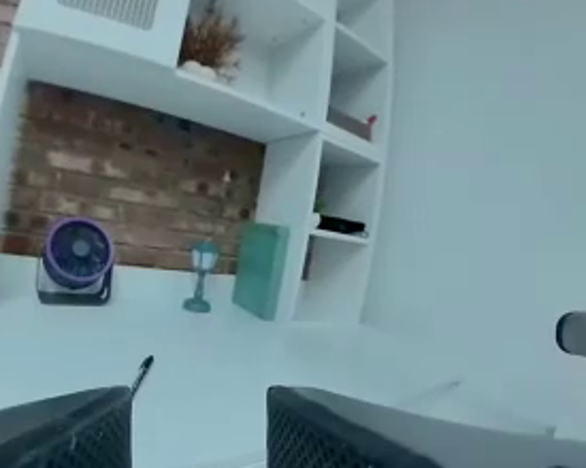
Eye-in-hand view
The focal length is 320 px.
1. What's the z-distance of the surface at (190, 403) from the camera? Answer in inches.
14.6 in
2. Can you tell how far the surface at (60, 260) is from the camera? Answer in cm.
54.3 cm
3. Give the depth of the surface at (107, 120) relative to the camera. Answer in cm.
72.6 cm
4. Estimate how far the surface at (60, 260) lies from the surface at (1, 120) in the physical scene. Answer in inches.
12.1 in
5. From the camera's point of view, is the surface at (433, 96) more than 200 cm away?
no
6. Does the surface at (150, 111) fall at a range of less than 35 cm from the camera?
no
